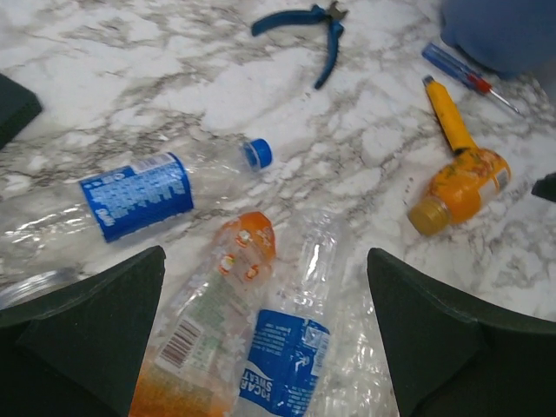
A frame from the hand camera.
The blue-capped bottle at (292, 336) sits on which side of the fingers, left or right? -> right
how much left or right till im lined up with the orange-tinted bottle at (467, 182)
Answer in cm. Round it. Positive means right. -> 21
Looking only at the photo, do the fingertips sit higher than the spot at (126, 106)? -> no
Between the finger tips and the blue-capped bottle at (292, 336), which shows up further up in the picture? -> the finger tips
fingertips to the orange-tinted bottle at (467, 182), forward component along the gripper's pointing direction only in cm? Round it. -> 18
